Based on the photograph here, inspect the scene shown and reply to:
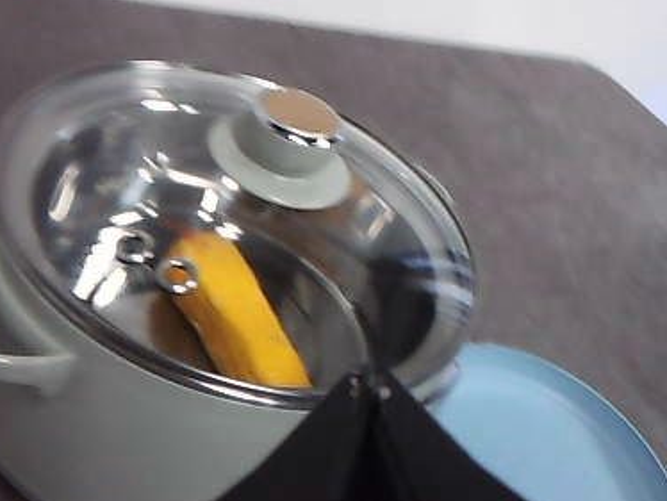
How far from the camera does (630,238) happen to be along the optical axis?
814mm

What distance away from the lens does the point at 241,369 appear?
0.38 meters

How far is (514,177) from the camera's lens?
82.4 centimetres

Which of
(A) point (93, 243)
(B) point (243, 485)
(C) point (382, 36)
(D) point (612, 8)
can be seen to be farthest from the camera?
(D) point (612, 8)

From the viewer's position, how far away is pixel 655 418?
2.004 ft

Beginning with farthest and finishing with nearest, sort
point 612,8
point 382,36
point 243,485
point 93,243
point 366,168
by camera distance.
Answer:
point 612,8 > point 382,36 > point 366,168 > point 93,243 > point 243,485

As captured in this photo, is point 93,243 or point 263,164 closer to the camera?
point 263,164

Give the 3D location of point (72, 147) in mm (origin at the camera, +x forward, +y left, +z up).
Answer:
(402, 128, 51)

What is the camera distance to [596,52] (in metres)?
1.20

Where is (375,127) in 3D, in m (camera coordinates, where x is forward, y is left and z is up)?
(0.794, -0.041, 0.122)

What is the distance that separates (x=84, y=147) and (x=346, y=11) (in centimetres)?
60.0

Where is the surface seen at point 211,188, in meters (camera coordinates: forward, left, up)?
(0.473, 0.071, 0.036)

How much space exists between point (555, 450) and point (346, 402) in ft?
1.50

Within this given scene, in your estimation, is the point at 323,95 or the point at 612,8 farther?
the point at 612,8

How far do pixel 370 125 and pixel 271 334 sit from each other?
434 millimetres

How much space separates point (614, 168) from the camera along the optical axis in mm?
933

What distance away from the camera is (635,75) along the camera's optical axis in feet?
4.22

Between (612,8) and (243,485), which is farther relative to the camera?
(612,8)

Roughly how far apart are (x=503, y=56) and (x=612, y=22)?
211mm

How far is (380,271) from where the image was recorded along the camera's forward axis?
1.552ft

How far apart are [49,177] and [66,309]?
0.335 feet

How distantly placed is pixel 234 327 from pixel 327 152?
0.325ft

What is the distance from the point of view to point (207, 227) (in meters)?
0.47
